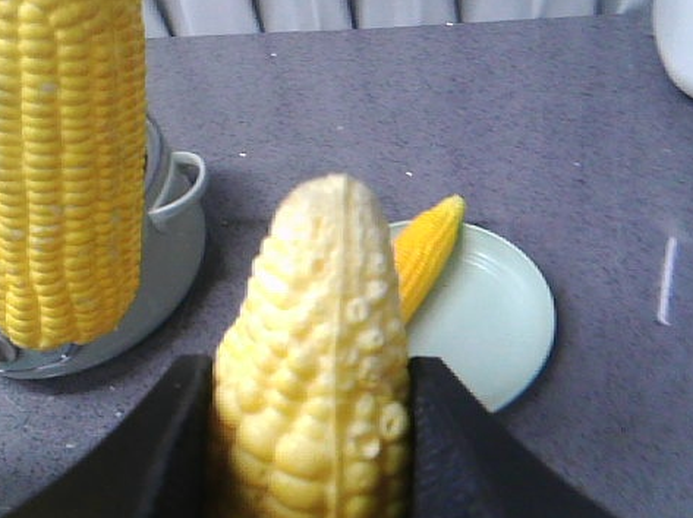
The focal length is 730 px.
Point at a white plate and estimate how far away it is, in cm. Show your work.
Pixel: (485, 318)
Endpoints: (433, 289), (548, 352)
Apparent span = sqrt((548 - 433)^2 + (352 - 289)^2) = 131 px
Physical span ≈ 10.1 cm
Depth = focal length * physical span / apparent span = 730 * 10.1 / 131 = 56.3 cm
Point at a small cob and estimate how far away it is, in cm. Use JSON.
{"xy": [424, 245], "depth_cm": 57.0}
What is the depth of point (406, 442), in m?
0.115
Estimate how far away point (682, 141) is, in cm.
64.0
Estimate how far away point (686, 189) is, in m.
0.607
